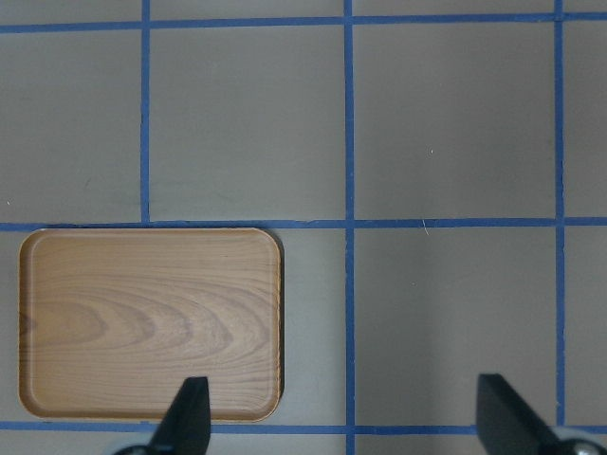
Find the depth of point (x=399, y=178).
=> Maybe 0.515 m.
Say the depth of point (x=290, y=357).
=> Roughly 0.516 m.
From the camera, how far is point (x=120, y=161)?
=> Somewhere near 0.526 m.
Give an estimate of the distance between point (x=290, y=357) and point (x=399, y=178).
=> Estimated: 0.246 m.
